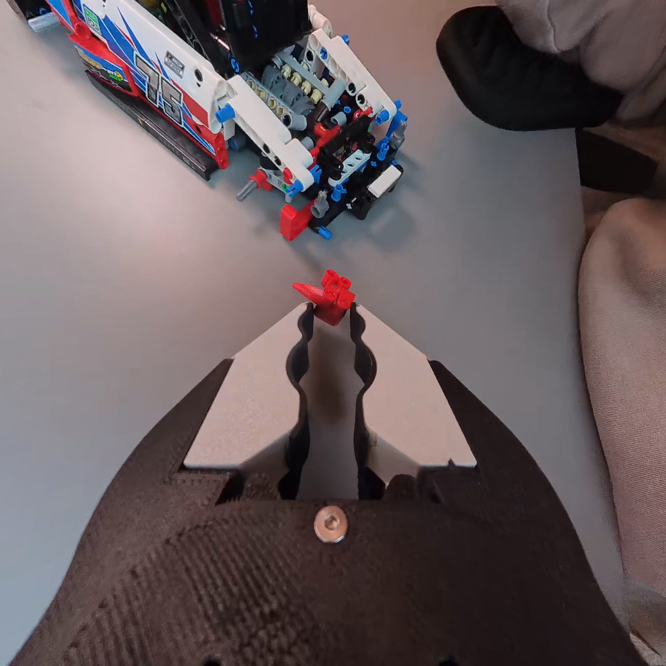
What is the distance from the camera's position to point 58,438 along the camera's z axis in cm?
12.5

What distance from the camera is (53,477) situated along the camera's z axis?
121 millimetres

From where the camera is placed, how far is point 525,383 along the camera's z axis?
0.583 ft

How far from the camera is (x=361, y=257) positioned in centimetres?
18.1

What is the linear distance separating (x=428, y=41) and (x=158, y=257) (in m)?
0.31

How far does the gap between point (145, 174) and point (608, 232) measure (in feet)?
1.07

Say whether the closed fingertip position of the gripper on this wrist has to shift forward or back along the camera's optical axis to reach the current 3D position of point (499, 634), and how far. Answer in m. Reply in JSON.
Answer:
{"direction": "back", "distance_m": 0.114}

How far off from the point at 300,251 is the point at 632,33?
301mm

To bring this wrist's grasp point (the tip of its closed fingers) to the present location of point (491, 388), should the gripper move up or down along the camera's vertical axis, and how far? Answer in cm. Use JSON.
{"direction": "down", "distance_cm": 4.9}

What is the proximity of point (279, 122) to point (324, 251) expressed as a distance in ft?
0.23

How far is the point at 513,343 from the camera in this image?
0.18m

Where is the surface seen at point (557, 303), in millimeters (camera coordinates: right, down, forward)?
(161, -21, 200)

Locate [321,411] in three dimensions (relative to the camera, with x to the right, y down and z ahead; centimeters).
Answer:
(-0.6, 4.2, 15.0)

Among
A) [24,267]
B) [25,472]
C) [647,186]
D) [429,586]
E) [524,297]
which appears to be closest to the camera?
[429,586]

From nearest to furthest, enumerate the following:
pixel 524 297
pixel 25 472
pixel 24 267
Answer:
1. pixel 25 472
2. pixel 24 267
3. pixel 524 297

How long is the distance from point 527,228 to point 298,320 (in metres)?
0.21

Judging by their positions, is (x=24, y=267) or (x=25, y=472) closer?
(x=25, y=472)

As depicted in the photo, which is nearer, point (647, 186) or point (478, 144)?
point (478, 144)

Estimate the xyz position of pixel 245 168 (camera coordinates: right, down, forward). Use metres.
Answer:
(-0.057, -0.107, 0.182)

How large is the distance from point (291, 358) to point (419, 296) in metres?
0.11

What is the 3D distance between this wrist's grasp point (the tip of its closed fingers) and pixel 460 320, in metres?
0.09

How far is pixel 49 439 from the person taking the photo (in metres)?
0.12

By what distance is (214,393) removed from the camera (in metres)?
0.08

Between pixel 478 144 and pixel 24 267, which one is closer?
pixel 24 267

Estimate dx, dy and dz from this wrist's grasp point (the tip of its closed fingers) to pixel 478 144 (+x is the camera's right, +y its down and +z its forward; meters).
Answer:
(0.120, -0.141, 0.078)

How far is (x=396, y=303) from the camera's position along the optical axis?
17.6cm

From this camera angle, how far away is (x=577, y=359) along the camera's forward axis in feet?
0.62
